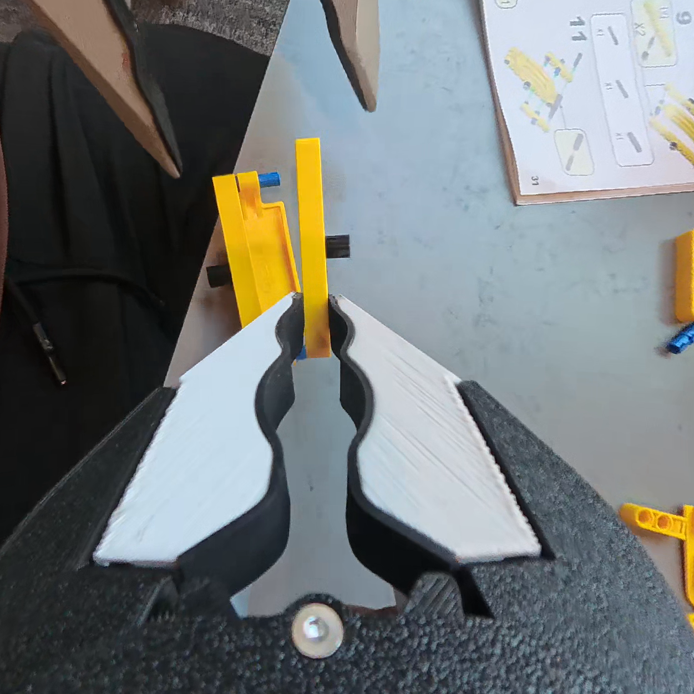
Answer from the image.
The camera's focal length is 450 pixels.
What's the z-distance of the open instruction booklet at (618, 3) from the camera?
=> 8.2 in.
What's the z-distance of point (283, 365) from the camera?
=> 4.0 in.
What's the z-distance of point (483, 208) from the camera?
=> 7.5 in.
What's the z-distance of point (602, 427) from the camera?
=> 7.3 in.
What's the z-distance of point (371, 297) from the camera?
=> 6.9 in.
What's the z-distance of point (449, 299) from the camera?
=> 7.1 in.
